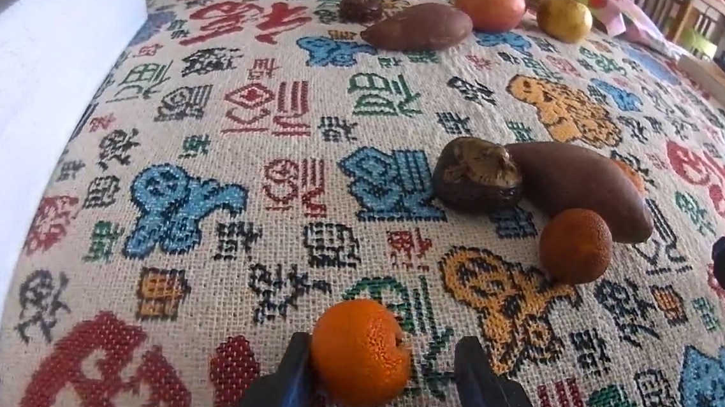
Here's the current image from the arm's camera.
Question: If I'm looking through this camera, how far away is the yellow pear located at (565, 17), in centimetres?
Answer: About 34.7 cm

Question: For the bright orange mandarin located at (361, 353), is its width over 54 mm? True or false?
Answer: False

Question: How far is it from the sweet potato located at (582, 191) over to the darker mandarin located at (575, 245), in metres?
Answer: About 0.031 m

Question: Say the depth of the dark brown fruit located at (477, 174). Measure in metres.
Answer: About 0.162 m

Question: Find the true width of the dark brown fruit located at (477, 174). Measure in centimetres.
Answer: About 3.9 cm

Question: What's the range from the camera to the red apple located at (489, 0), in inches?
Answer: About 11.7 in

